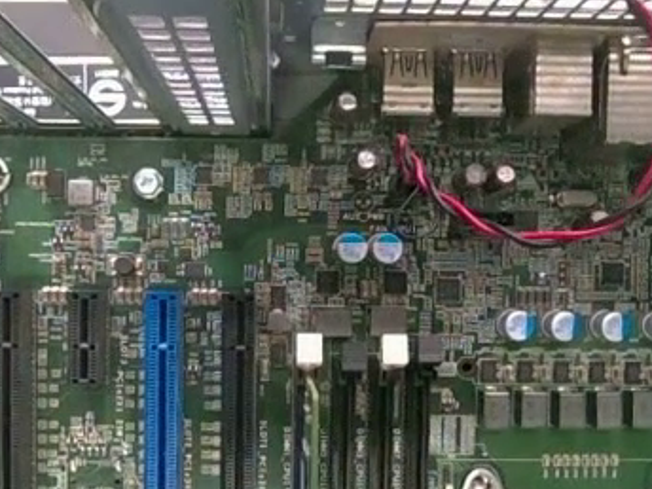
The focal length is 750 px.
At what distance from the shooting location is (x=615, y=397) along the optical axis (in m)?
0.207

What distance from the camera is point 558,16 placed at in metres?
0.176

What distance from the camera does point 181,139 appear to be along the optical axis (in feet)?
0.682

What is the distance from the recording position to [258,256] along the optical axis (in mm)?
207

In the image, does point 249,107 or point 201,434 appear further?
point 201,434

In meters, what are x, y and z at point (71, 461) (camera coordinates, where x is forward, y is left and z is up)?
(0.201, 0.071, -0.060)

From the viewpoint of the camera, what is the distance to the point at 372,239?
20.3 cm

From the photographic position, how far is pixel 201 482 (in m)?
0.203

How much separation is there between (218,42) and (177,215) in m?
0.088

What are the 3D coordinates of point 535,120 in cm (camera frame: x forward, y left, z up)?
(19.4, -5.3, 3.1)

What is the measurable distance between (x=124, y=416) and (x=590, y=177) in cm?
14.7

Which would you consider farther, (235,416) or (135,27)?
(235,416)

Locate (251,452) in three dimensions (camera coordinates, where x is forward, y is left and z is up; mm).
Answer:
(202, 21, -57)

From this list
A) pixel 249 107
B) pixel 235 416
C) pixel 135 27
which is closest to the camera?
pixel 135 27

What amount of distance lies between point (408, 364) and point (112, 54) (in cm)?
11.2

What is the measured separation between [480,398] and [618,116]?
0.082m

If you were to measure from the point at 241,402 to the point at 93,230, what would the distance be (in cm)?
6.3

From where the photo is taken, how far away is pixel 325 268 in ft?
0.685

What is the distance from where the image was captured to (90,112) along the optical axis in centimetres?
18.4

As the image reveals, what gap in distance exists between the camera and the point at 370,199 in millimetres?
210

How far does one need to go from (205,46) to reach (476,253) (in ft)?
0.364

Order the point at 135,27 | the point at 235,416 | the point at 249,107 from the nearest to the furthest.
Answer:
1. the point at 135,27
2. the point at 249,107
3. the point at 235,416
